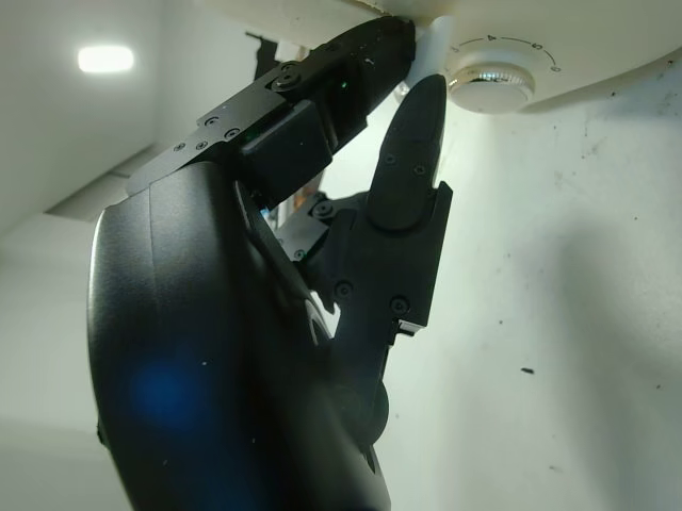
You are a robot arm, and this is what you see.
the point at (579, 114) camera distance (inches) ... 5
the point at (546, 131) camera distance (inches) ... 5
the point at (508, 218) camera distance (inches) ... 5
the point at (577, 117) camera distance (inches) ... 5
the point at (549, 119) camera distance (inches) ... 5
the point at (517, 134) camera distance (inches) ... 6
